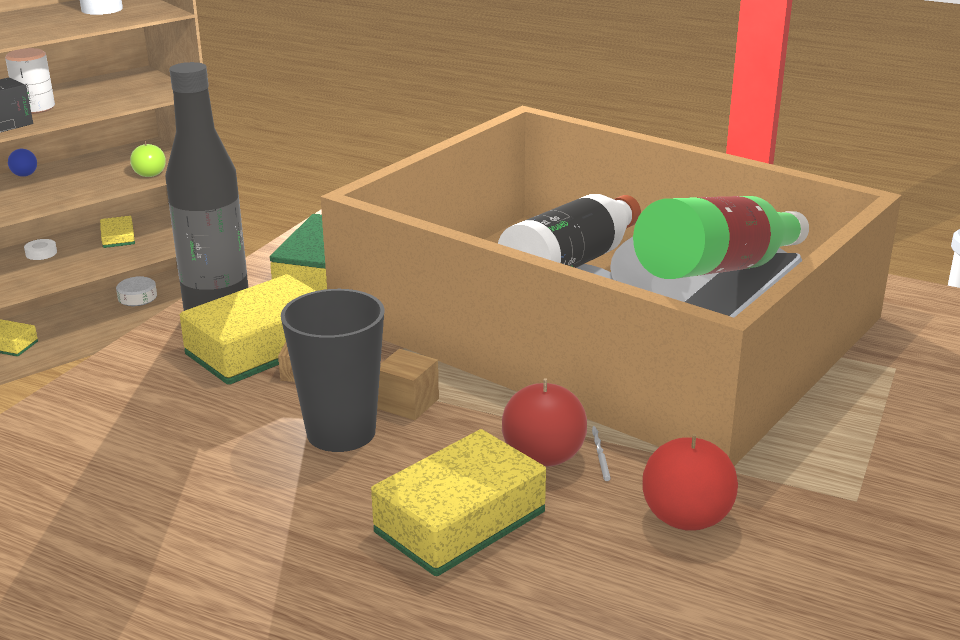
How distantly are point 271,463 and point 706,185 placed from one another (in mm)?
497

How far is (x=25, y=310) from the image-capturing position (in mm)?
2677

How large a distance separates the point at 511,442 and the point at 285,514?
0.555 ft

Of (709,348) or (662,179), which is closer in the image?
(709,348)

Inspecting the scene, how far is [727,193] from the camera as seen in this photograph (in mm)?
1142

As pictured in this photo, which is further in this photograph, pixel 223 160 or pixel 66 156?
pixel 66 156

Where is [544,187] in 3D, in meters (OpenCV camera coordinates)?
(0.067, -0.138, 1.273)

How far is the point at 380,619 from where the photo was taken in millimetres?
767

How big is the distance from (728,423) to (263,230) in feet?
7.618

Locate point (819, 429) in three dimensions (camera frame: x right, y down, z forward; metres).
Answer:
(0.264, 0.085, 0.952)

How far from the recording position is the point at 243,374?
101.9 cm

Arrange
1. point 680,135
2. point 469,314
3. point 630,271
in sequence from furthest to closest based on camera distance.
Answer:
point 680,135, point 630,271, point 469,314

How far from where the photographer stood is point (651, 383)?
2.993 feet

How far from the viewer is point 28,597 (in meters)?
0.787

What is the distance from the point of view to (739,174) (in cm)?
112.7

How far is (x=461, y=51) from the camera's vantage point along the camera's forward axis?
14.563 feet

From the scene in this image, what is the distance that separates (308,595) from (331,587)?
16 millimetres
